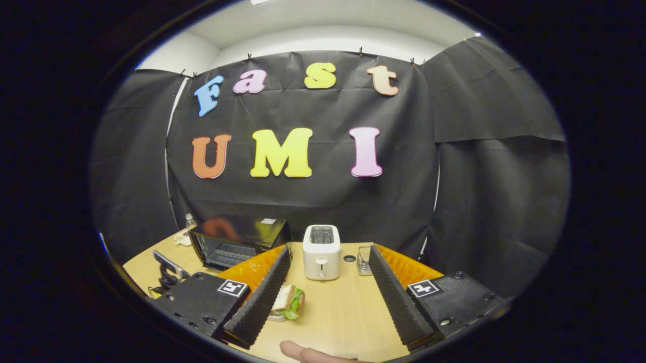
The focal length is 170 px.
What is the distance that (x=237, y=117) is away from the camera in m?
0.813

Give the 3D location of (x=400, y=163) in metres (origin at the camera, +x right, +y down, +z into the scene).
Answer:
(0.427, -0.140, 0.848)

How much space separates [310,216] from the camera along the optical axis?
883 millimetres

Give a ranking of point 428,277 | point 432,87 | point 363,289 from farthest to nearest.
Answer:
point 432,87
point 363,289
point 428,277

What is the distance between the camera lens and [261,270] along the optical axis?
0.097 meters

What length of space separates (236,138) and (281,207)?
0.537 metres

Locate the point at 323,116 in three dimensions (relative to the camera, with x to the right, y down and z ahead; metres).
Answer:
(-0.011, -0.436, 0.839)

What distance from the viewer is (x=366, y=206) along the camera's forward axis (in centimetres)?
87.5

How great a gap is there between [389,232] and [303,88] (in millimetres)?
1124

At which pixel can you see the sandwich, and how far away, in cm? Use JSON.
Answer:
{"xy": [287, 301], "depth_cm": 27.2}

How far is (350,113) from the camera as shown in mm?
830

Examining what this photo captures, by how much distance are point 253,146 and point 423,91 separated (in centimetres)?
119.3

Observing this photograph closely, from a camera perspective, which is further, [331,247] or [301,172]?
[301,172]

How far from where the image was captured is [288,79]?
81.0 cm

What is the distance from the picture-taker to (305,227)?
88.8cm

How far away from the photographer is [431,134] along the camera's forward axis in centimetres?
82.0

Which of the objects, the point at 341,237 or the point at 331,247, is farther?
the point at 341,237

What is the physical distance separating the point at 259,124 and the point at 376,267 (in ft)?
3.171
